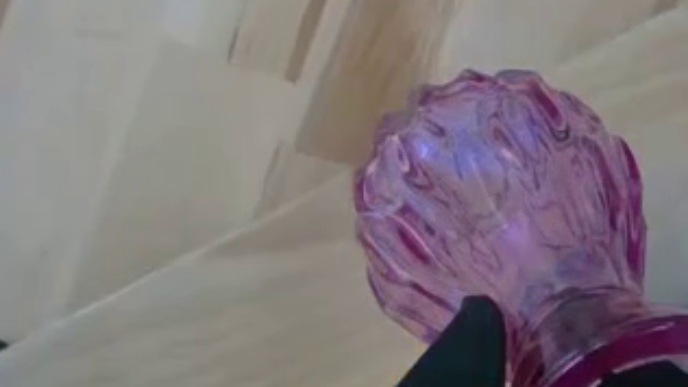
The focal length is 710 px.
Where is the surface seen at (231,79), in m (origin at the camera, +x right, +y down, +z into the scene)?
(-0.037, -0.038, 0.250)

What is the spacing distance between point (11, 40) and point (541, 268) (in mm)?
199

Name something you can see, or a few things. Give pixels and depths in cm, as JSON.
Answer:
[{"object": "round pink vase", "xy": [504, 220], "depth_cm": 11.4}]

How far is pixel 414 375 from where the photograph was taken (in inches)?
3.06

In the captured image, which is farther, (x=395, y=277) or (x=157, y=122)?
(x=157, y=122)

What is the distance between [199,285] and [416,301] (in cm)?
9.2

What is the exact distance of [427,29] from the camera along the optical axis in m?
0.260

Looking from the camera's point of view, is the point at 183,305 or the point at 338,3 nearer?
the point at 183,305

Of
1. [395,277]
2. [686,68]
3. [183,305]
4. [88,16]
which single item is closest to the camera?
[395,277]

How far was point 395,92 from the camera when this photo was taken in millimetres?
257

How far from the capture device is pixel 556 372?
0.270ft

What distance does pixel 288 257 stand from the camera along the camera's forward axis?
206 mm

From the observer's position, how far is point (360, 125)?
255 mm

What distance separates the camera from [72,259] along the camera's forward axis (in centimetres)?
24.2

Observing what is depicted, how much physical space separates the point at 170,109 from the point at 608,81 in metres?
0.145

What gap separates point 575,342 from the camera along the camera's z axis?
8.7cm

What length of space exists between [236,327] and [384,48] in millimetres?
113

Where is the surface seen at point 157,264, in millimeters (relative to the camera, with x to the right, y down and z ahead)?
(-60, 23, 245)
